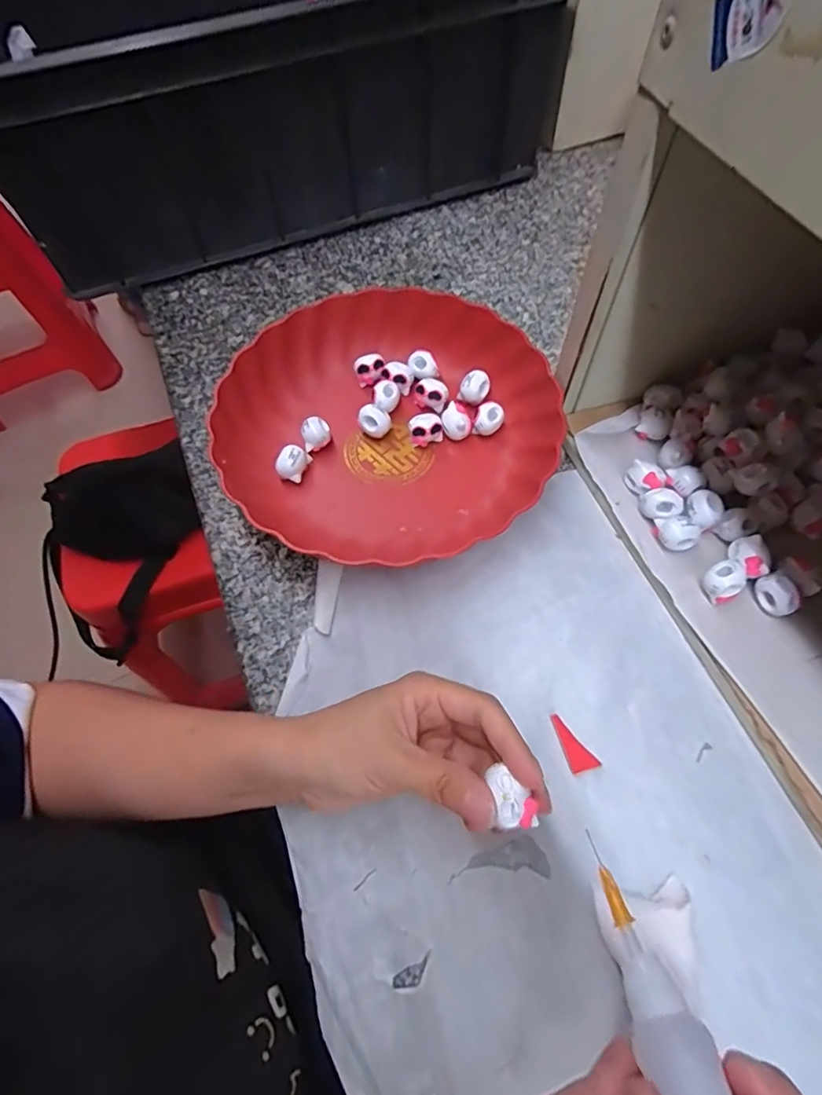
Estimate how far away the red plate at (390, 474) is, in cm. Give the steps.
Opposite edges: (207, 427), (565, 427)
Physical span ~ 26.7 cm
Apparent span = 565 - 207 = 358 px
Focal length ~ 510 px
Depth = focal length * physical span / apparent span = 510 * 26.7 / 358 = 38.0 cm
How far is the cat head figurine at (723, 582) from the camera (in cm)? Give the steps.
Opposite edges: (704, 593), (744, 569)
Physical span ~ 2.8 cm
Apparent span = sqrt((744 - 704)**2 + (593 - 569)**2) = 47 px
Depth = focal length * physical span / apparent span = 510 * 2.8 / 47 = 30.4 cm
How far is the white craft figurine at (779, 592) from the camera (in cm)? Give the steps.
Opposite edges: (767, 575), (788, 616)
Physical span ~ 2.8 cm
Apparent span = sqrt((788 - 767)**2 + (616 - 575)**2) = 46 px
Depth = focal length * physical span / apparent span = 510 * 2.8 / 46 = 31.0 cm
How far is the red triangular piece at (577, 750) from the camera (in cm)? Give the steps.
Opposite edges: (550, 716), (597, 769)
Physical span ~ 4.1 cm
Apparent span = sqrt((597 - 550)**2 + (769 - 716)**2) = 71 px
Depth = focal length * physical span / apparent span = 510 * 4.1 / 71 = 29.5 cm
